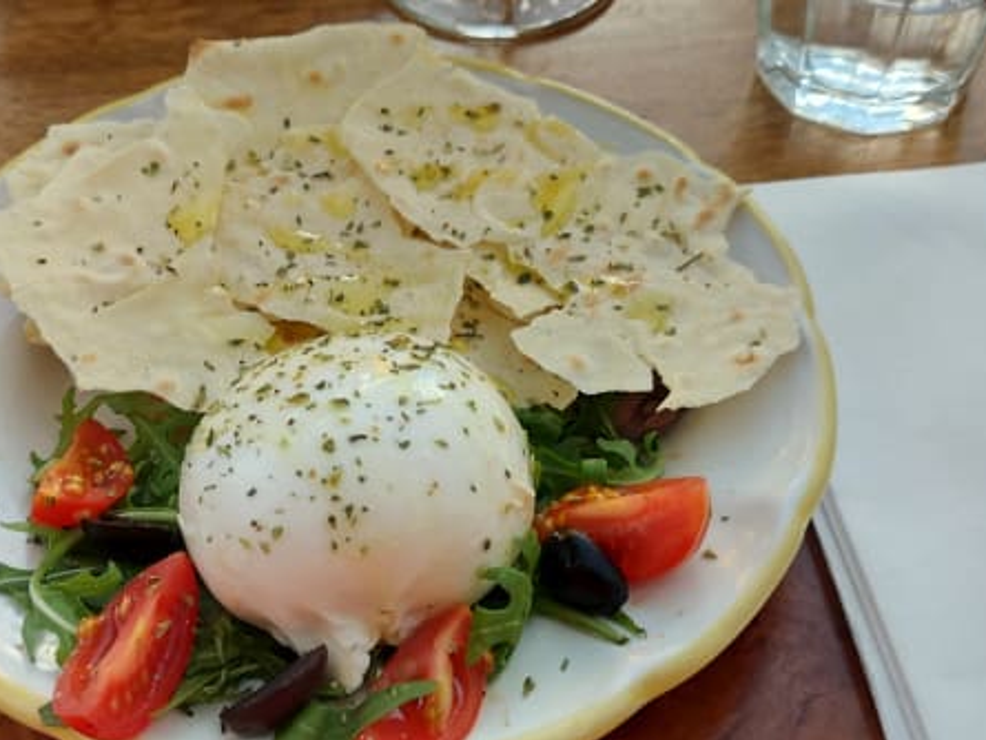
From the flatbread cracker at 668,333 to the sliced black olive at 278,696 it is 16.6 cm.
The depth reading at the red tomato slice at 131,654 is 44.5 cm.
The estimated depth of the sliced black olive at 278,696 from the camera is 43.4 cm.
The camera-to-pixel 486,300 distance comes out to 56.0 cm.
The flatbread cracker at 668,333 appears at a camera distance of 53.2 cm.
